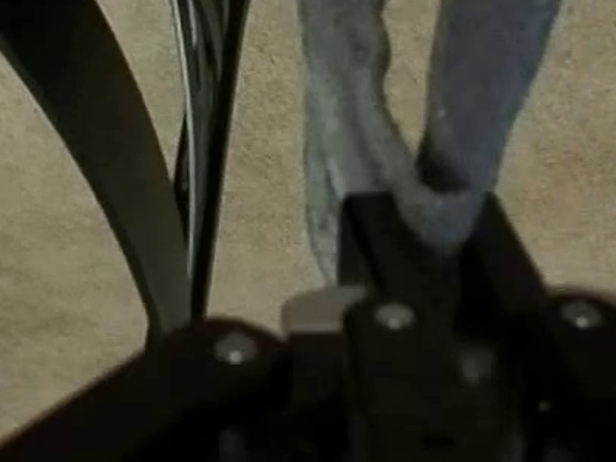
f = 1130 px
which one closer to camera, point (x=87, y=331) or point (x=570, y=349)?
point (x=570, y=349)

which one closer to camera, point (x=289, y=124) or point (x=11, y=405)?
point (x=289, y=124)

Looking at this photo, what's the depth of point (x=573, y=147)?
approx. 1.38 meters

